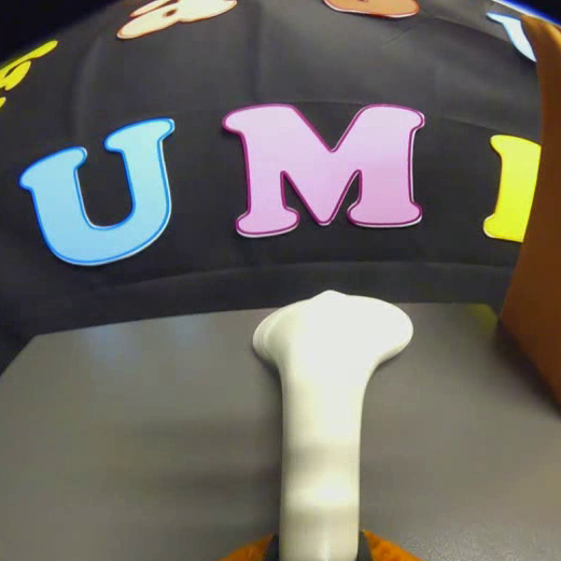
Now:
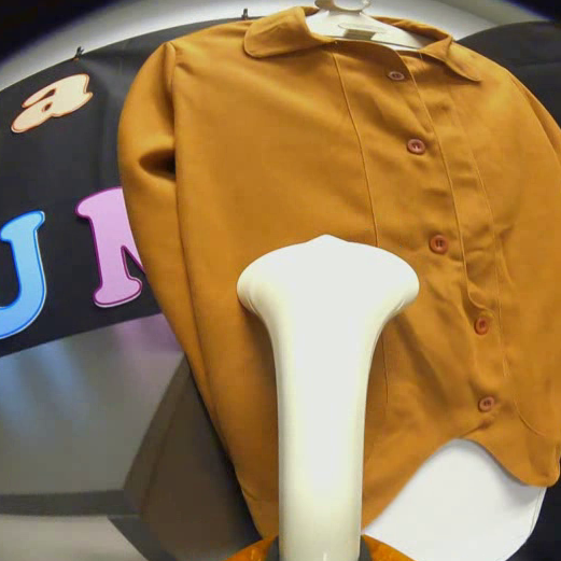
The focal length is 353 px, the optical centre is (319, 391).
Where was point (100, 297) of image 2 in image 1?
[245, 225]
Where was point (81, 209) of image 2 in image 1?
[229, 122]
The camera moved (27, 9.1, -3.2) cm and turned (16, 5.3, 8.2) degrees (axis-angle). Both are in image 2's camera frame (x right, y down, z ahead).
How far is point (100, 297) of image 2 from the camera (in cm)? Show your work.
In image 1: (245, 225)
Lens distortion: too large to triangulate
Estimated depth: about 66.5 cm
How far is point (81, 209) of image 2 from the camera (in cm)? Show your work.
In image 1: (229, 122)
Lens distortion: too large to triangulate
Estimated depth: about 54.8 cm
